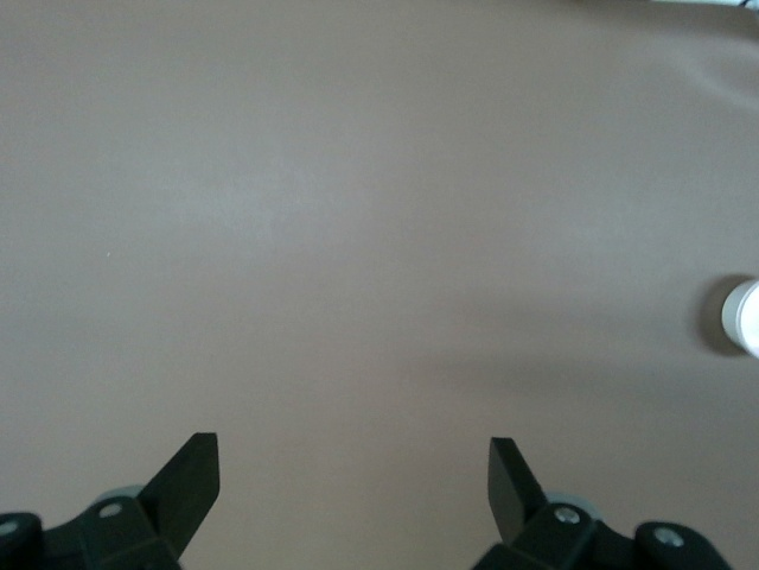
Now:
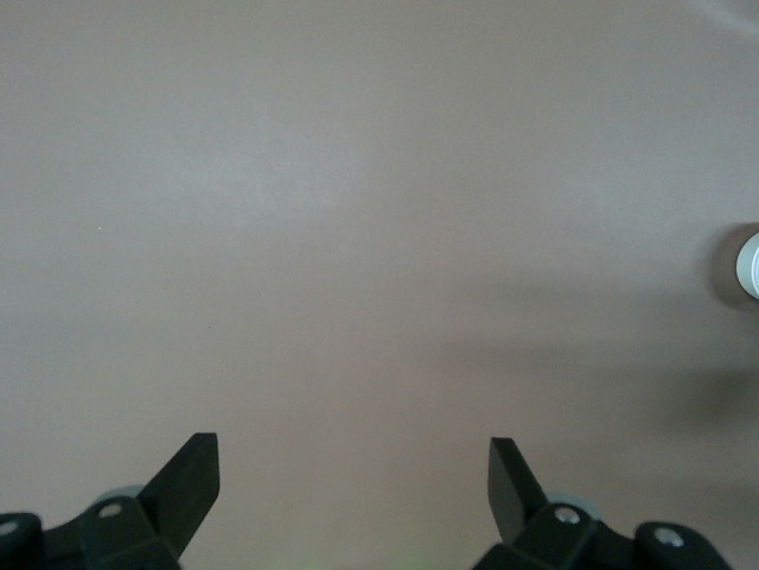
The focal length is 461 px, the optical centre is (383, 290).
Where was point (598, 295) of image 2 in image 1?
[592, 337]
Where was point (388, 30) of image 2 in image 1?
[400, 78]
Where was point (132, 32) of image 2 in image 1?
[154, 67]
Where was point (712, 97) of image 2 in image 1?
[701, 157]
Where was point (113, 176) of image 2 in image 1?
[126, 203]
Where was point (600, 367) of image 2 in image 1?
[592, 407]
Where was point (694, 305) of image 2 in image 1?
[682, 351]
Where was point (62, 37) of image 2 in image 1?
[86, 69]
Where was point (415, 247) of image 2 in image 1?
[418, 285]
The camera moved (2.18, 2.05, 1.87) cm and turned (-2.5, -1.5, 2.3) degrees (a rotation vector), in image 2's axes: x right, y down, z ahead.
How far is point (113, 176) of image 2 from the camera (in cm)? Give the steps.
Same point in image 1: (126, 203)
Lens distortion: small
Without the rotation = (126, 203) rotated by (2.5, 1.5, -2.3) degrees = (136, 194)
Shift in x = 136 - 113 = 23 px
Pixels from centre = 136 - 383 = -247 px
Depth = (focal length × move right - pixels from centre × move ahead) / shift = (461 × 2.18 - (-247) × 1.87) / 23 = (1004.98 - (-461.89)) / 23 = 1466.87 / 23 = 63.8 cm
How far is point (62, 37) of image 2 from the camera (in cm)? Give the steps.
Same point in image 1: (86, 69)
Lens distortion: small
Without the rotation = (86, 69) rotated by (2.5, 1.5, -2.3) degrees = (88, 60)
Shift in x = 88 - 62 = 26 px
Pixels from centre = 88 - 383 = -295 px
Depth = (focal length × move right - pixels from centre × move ahead) / shift = (461 × 2.18 - (-295) × 1.87) / 26 = (1004.98 - (-551.65)) / 26 = 1556.63 / 26 = 59.9 cm
